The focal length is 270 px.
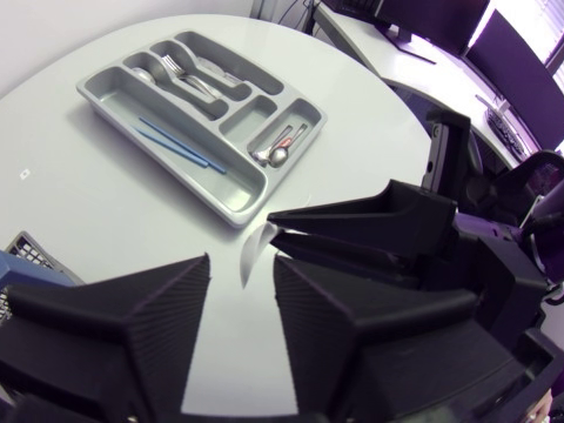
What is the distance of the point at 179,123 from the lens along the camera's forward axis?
369 mm

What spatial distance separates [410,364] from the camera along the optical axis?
0.039 metres

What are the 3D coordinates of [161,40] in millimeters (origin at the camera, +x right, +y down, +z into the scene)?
(-224, -332, 400)

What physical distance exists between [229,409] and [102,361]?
298 millimetres

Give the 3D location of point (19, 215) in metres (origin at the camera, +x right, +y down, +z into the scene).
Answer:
(-0.366, 0.015, 0.239)

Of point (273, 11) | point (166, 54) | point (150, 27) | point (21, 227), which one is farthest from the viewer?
point (273, 11)

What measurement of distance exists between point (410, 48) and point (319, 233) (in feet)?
4.267

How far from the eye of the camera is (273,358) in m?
0.291

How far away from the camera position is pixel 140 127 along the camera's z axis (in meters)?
0.367

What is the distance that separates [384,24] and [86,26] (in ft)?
4.208

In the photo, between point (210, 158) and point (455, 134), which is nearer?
point (455, 134)

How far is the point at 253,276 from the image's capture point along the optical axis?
0.329 metres

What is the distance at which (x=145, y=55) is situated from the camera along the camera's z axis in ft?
1.238

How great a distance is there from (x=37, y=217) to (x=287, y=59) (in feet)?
2.051

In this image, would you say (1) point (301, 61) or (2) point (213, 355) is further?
(1) point (301, 61)

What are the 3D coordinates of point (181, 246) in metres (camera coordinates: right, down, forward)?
(-0.124, 0.045, 0.314)

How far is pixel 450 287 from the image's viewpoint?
4.65 inches

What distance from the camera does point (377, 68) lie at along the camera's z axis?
2.430 feet

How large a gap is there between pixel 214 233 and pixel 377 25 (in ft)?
4.216

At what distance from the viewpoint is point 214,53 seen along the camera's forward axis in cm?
46.5

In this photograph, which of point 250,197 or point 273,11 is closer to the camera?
point 250,197

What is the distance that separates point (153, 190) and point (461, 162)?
346 mm

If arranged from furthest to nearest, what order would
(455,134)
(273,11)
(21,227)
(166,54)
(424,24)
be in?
(424,24)
(273,11)
(166,54)
(21,227)
(455,134)
